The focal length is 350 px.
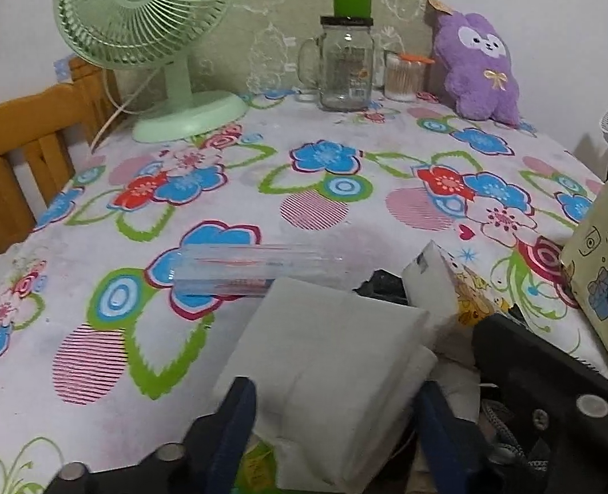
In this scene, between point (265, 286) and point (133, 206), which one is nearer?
point (265, 286)

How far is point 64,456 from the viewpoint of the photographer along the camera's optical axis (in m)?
0.128

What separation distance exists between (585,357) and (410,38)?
57.2 cm

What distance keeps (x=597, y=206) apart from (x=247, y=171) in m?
0.297

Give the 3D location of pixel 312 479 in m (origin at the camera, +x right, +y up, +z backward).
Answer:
(0.001, -0.077, -0.099)

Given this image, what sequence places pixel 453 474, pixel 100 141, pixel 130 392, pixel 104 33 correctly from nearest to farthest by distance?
pixel 453 474 → pixel 130 392 → pixel 104 33 → pixel 100 141

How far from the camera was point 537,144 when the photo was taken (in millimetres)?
421

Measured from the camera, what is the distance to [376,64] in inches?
21.84

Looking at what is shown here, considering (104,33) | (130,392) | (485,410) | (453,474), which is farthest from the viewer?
(104,33)

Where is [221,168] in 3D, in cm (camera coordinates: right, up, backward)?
(-8.4, 8.1, -34.6)

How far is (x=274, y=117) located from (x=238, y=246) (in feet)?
0.995

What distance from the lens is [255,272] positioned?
0.657 ft

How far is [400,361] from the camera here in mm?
107

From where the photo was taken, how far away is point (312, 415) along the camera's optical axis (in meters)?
0.107

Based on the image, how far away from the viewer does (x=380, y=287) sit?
0.167 m

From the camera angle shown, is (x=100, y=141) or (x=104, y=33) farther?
(x=100, y=141)

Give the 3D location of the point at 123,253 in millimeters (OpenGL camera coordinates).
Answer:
(-140, -1, -249)

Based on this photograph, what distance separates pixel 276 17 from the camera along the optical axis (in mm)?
492

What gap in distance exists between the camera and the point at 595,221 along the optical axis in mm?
167

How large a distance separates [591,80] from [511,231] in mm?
687

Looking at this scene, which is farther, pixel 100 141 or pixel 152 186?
pixel 100 141

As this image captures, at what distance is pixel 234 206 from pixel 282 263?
4.13 inches

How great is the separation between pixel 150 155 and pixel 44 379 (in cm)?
29.6
